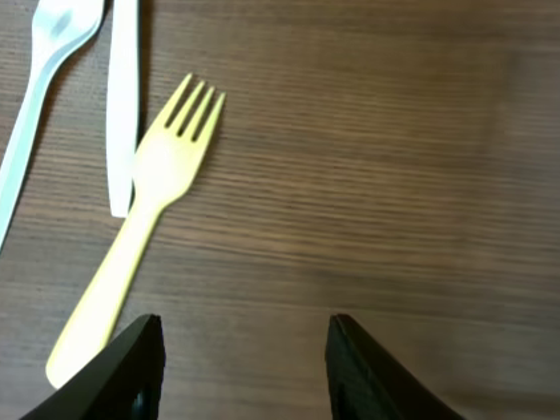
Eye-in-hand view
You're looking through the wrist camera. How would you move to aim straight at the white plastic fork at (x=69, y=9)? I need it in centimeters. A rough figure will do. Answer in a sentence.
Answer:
Move 7 centimetres left and 6 centimetres up to align with the white plastic fork at (x=69, y=9).
